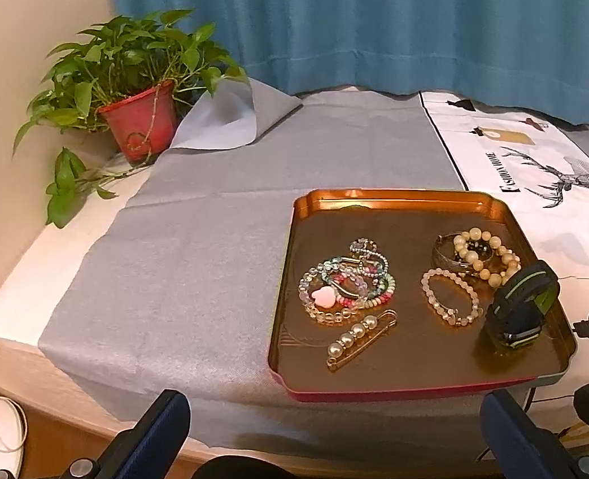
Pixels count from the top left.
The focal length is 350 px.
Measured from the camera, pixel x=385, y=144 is 54 cm away.
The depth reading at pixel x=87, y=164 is 63 cm.
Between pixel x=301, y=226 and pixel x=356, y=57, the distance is 52 cm.
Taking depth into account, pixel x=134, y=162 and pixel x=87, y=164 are 12 cm apart.
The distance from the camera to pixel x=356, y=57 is 70 cm.
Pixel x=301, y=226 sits 39 cm from the camera.
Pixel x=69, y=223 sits 52 cm from the camera.
